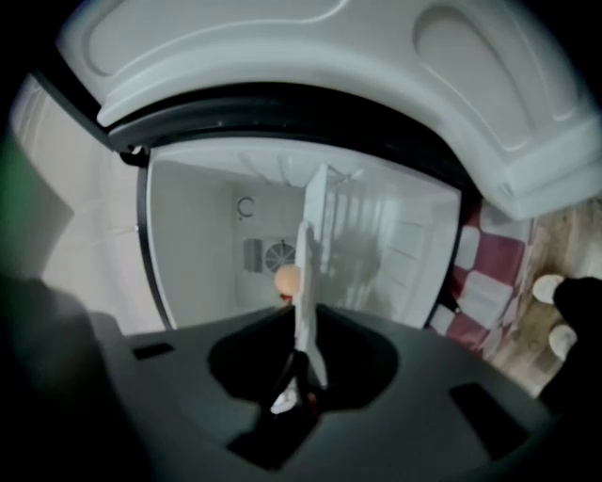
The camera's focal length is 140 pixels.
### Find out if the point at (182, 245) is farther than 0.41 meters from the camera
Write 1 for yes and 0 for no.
0

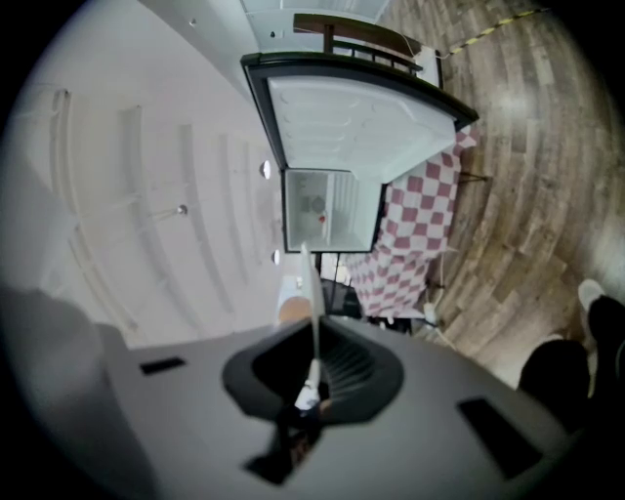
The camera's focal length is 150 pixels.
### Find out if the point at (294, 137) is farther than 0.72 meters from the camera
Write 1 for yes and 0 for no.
0

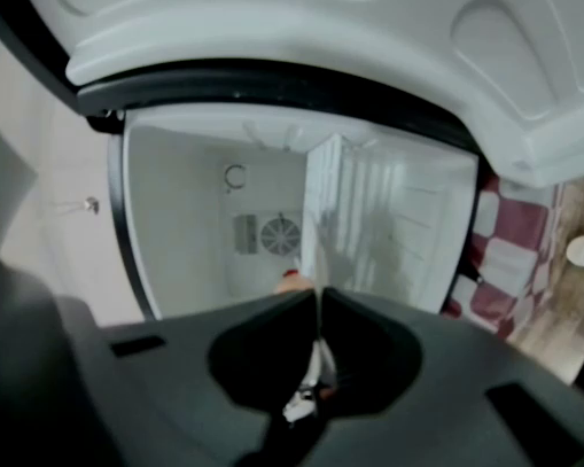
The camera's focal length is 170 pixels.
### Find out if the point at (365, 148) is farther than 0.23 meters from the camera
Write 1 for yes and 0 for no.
0

